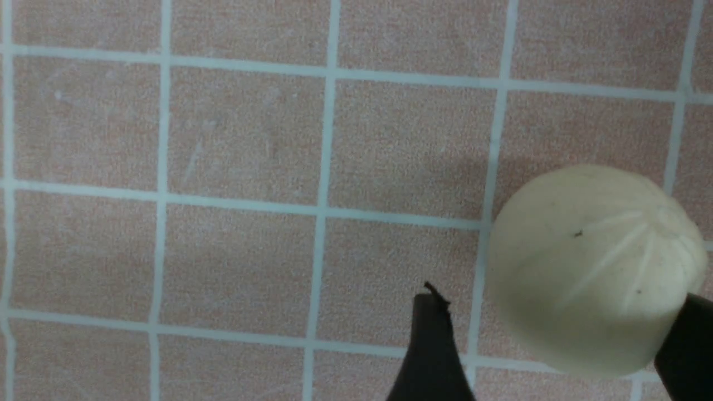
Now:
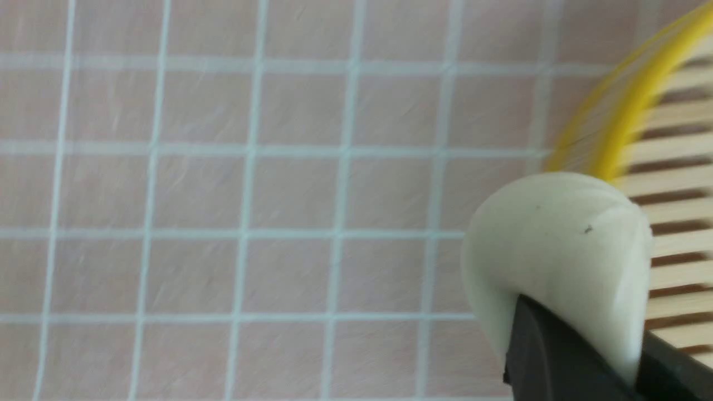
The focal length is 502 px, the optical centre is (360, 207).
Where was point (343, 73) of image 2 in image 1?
out of view
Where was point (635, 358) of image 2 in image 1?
on the gripper
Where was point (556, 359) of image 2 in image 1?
on the gripper
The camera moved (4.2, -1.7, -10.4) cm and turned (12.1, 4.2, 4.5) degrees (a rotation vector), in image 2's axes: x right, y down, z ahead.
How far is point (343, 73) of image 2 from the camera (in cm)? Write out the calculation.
In image 1: out of view, so can't triangulate
Estimated depth ≈ 24.4 cm
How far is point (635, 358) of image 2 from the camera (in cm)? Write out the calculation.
In image 1: it moves with the camera, so can't triangulate
Estimated depth ≈ 8.5 cm
